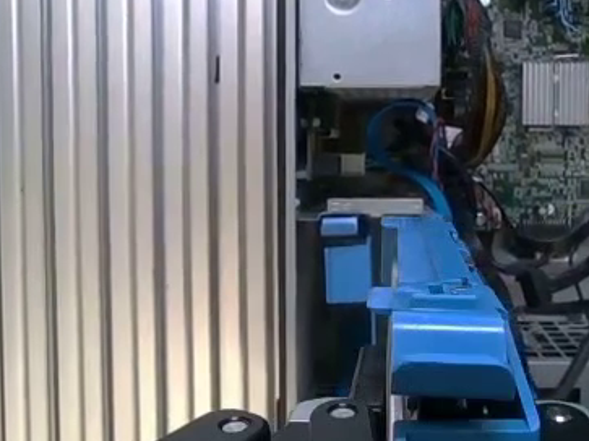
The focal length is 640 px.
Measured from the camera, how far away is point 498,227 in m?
0.416

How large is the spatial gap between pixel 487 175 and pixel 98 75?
28.3 centimetres

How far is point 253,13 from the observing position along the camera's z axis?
1.478 ft

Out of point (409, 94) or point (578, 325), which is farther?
point (578, 325)

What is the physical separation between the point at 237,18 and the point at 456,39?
16.0cm

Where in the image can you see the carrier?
[453, 425]

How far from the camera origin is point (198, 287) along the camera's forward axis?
18.69 inches

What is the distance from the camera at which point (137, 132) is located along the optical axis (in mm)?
469

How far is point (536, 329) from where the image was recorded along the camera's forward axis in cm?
40.2

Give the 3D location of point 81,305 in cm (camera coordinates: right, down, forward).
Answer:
(-15.1, 6.0, 49.0)

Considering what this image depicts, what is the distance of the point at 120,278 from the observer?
1.576ft

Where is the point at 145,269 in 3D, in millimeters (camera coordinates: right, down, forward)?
(-105, 34, 478)

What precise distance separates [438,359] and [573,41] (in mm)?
355

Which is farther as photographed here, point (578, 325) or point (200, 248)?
point (200, 248)

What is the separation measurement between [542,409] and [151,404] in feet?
1.350

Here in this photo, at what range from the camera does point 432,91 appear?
0.960 ft

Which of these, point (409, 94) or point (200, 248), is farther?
point (200, 248)

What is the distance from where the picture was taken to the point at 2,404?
510 millimetres
